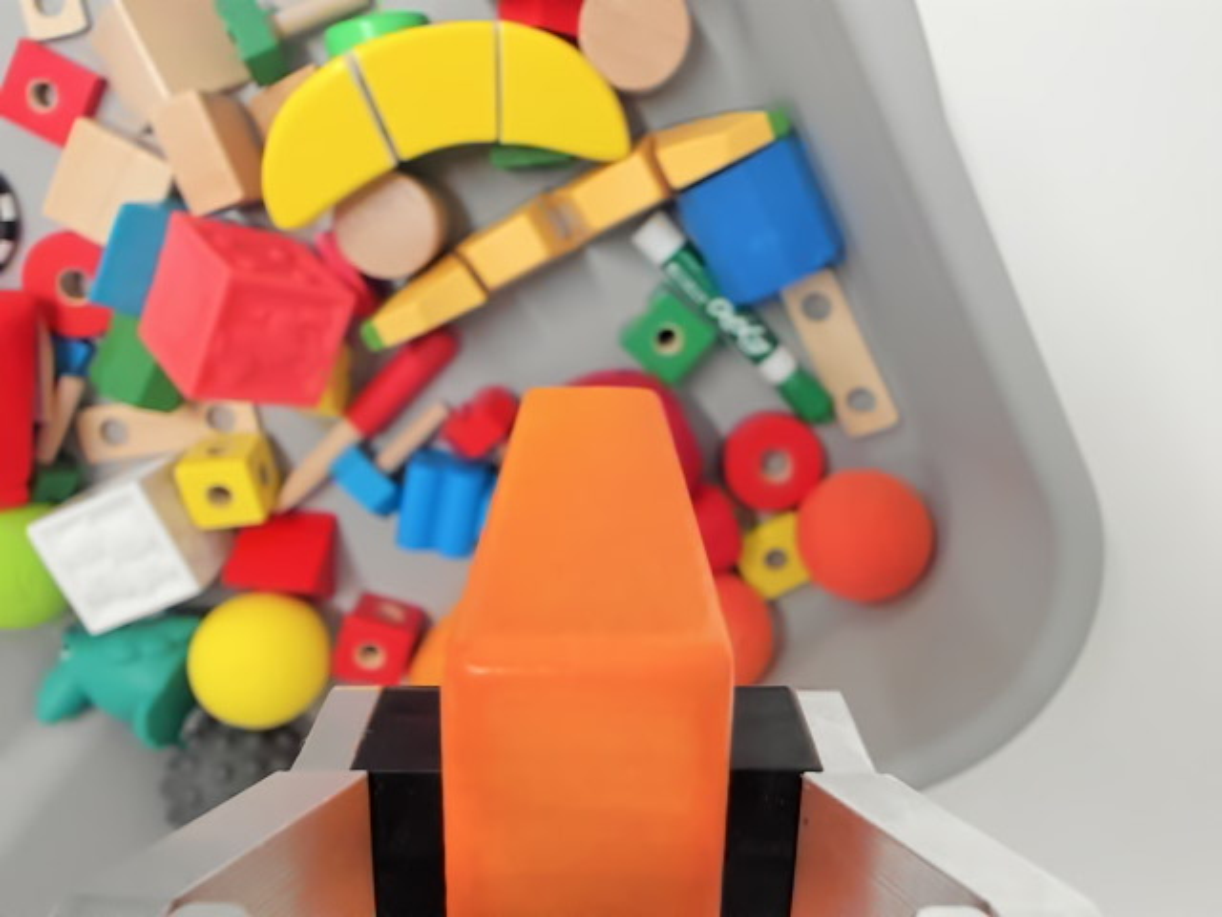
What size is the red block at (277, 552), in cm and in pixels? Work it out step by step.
True size ~ 4.4 cm
Opposite edges: (233, 549), (332, 556)
Size in the image = sqrt((332 - 233)**2 + (556 - 549)**2) = 99 px
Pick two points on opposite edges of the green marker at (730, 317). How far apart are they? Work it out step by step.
True size ~ 12.0 cm
Opposite edges: (646, 224), (824, 421)
Size in the image = sqrt((824 - 646)**2 + (421 - 224)**2) = 266 px
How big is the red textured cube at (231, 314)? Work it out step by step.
True size ~ 7.6 cm
Opposite edges: (149, 293), (341, 344)
Size in the image = sqrt((341 - 149)**2 + (344 - 293)**2) = 199 px
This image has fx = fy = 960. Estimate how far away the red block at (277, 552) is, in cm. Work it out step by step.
Distance from the camera = focal length * true size / size in the image = 960 * 4.4 / 99 = 42.7 cm
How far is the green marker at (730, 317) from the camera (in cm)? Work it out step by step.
Distance from the camera = focal length * true size / size in the image = 960 * 12.0 / 266 = 43.3 cm
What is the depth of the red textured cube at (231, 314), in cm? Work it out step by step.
Distance from the camera = focal length * true size / size in the image = 960 * 7.6 / 199 = 36.7 cm
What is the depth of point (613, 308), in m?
0.447
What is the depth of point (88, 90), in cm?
40.7
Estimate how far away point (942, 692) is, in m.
0.405
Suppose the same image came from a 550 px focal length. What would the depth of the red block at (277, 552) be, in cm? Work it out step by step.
Distance from the camera = focal length * true size / size in the image = 550 * 4.4 / 99 = 24.4 cm
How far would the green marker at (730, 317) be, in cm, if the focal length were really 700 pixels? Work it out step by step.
Distance from the camera = focal length * true size / size in the image = 700 * 12.0 / 266 = 31.6 cm
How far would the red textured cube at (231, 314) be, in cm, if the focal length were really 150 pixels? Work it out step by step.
Distance from the camera = focal length * true size / size in the image = 150 * 7.6 / 199 = 5.7 cm
